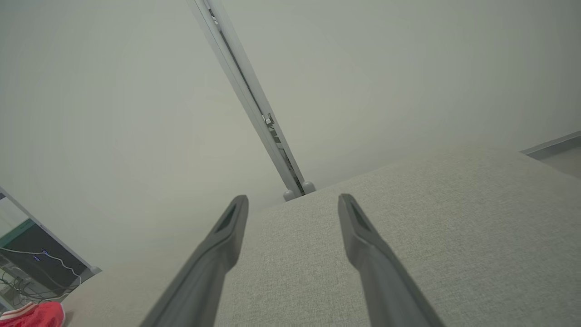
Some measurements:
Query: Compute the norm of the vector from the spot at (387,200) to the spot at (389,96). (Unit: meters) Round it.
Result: ~0.42 meters
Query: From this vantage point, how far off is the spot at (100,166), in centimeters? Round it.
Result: ~74 centimeters
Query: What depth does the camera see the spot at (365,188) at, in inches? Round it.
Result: ~16 inches
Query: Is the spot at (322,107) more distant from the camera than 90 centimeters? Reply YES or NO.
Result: NO
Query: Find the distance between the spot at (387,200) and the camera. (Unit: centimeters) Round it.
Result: ~34 centimeters
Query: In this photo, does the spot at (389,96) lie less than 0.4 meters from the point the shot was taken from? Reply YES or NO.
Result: NO
